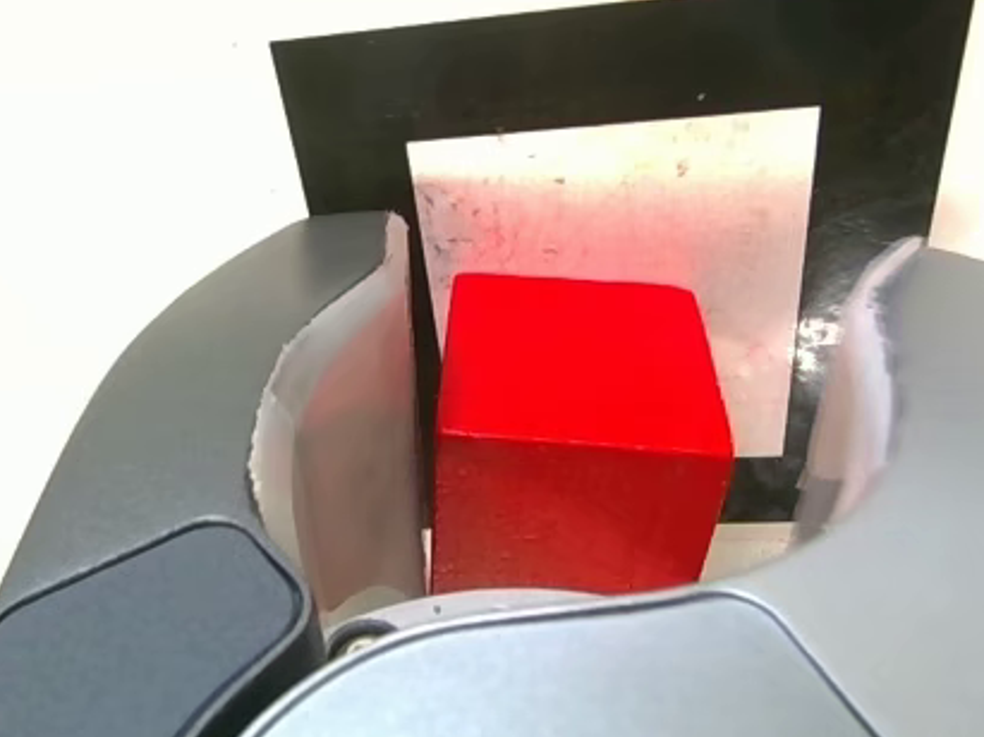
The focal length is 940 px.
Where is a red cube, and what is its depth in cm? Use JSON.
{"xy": [582, 427], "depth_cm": 12.7}
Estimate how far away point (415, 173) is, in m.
0.15
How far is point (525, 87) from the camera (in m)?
0.14
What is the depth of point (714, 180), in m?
0.14
